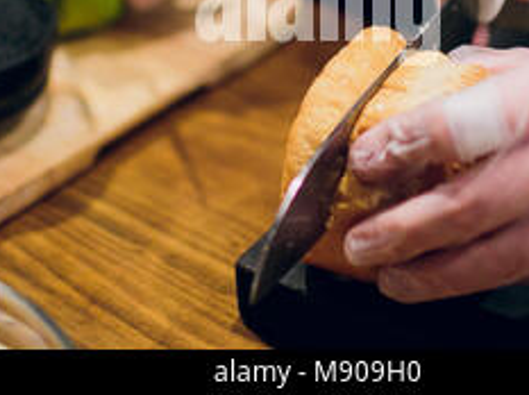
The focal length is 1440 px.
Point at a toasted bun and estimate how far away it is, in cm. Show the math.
Position in the image: (378, 110)
Endpoints: (312, 262), (402, 39)
Size in pixels = √((402 − 312)² + (262 − 39)²) = 240 px
Actual size ≈ 9.7 cm
Depth = focal length × actual size ÷ size in pixels = 1440 × 9.7 ÷ 240 = 58.2 cm
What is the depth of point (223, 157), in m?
0.727
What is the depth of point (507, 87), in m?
0.543
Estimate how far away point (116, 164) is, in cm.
73.1
